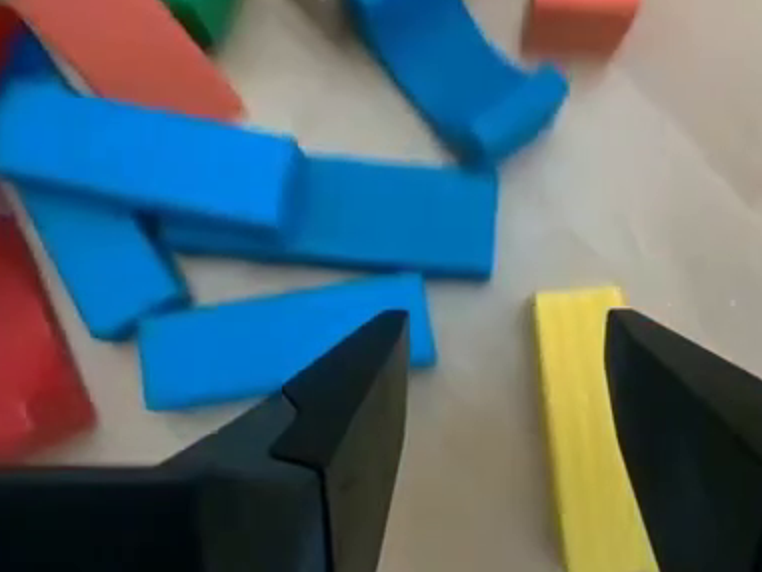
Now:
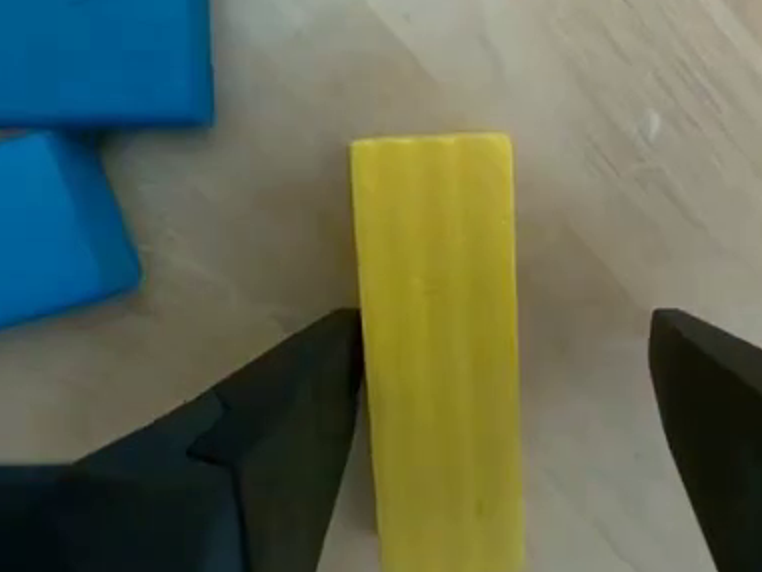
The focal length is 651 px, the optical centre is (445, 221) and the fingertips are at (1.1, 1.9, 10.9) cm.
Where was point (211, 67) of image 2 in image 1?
[497, 248]
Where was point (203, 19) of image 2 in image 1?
[492, 224]
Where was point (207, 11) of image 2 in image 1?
[494, 221]
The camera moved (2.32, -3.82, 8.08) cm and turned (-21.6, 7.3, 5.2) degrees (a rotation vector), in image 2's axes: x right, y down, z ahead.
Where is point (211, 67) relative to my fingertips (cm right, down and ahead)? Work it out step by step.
Match in image 1: (497, 248)
Lens distortion: small
With the camera's turn undone = (497, 248) rotated by (21.6, -7.3, -5.2) degrees = (404, -7)
Disparity in x = 404 - 211 = 193 px
Pixels from centre = 404 - 445 = -41 px
Depth = (focal length × move right - pixels from centre × move ahead) / disparity = (651 × 2.32 - (-41) × 8.08) / 193 = (1510.32 - (-331.28)) / 193 = 1841.6 / 193 = 9.5 cm
Right of the camera = (x - centre x) × depth / focal length = (211 - 445) × 9.5 / 651 = -3.4 cm
Down from the camera = (y - centre y) × depth / focal length = (67 - 221) × 9.5 / 651 = -2.2 cm
Offset = (right, down, depth) - fingertips = (-3.4, -2.2, 9.5) - (1.1, 1.9, 10.9) = (-4.5, -4.1, -1.4) cm
Between the fingers? no
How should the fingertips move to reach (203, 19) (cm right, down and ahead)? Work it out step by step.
Match in image 1: (492, 224)
Lens distortion: small
With the camera's turn undone = (492, 224) rotated by (21.6, -7.3, -5.2) degrees = (397, -34)
Disparity in x = 397 - 203 = 194 px
Pixels from centre = 397 - 445 = -48 px
Depth = (focal length × move right - pixels from centre × move ahead) / disparity = (651 × 2.32 - (-48) × 8.08) / 194 = (1510.32 - (-387.84)) / 194 = 1898.16 / 194 = 9.8 cm
Right of the camera = (x - centre x) × depth / focal length = (203 - 445) × 9.8 / 651 = -3.6 cm
Down from the camera = (y - centre y) × depth / focal length = (19 - 221) × 9.8 / 651 = -3.0 cm
Offset = (right, down, depth) - fingertips = (-3.6, -3.0, 9.8) - (1.1, 1.9, 10.9) = (-4.7, -4.9, -1.1) cm
Between the fingers? no
